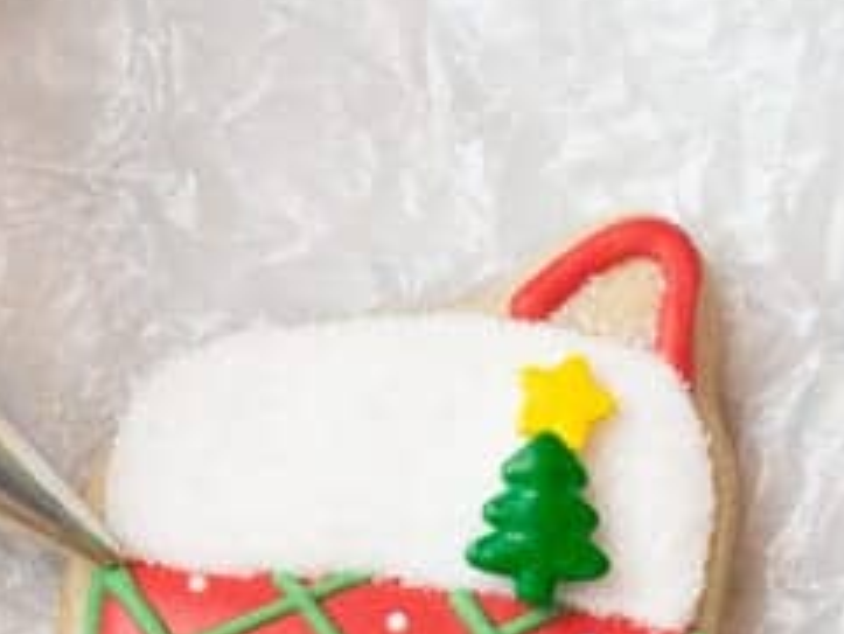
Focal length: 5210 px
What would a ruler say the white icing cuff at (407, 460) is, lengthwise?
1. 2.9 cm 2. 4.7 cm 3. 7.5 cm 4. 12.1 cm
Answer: 2
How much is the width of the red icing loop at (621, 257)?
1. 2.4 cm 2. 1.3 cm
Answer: 2
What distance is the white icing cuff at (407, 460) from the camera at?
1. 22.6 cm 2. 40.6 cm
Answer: 2
